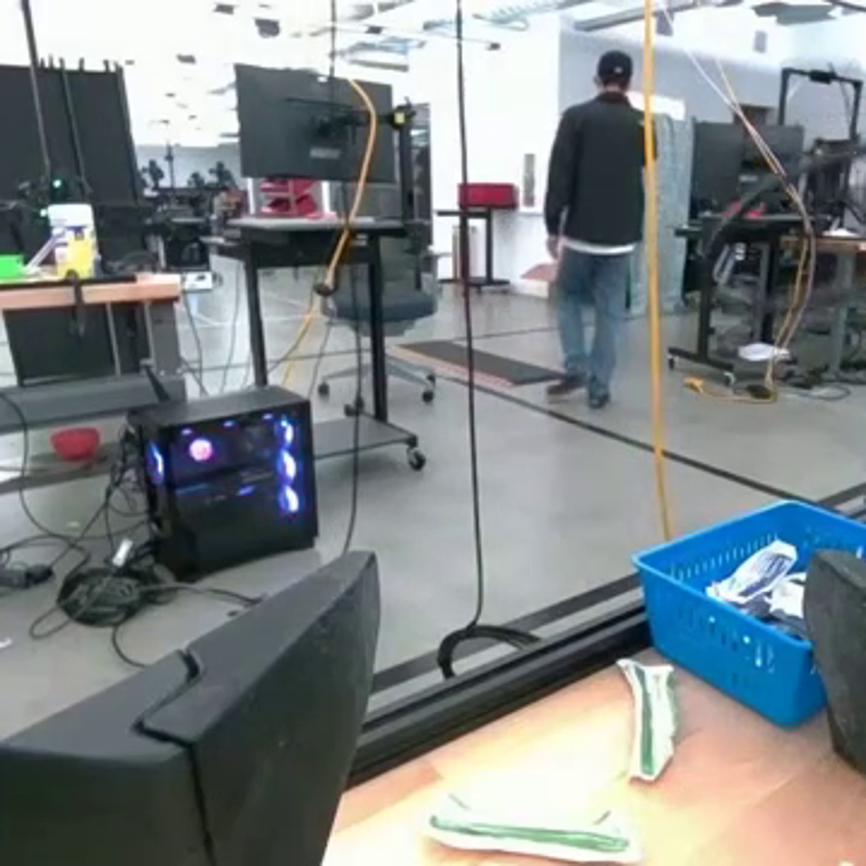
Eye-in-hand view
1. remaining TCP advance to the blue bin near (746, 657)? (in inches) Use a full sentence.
The approach depth from the fingertips to the blue bin near (746, 657) is about 8.6 inches.
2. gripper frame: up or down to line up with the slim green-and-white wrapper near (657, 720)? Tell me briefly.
It's down.
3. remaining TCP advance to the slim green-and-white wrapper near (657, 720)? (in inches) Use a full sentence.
The approach depth from the fingertips to the slim green-and-white wrapper near (657, 720) is about 8.1 inches.
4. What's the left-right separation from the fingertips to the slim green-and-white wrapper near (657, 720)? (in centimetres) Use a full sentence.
The off-center distance of the slim green-and-white wrapper near (657, 720) from the gripper centerline is 5.6 centimetres to the right.
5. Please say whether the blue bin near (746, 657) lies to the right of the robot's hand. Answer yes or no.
yes
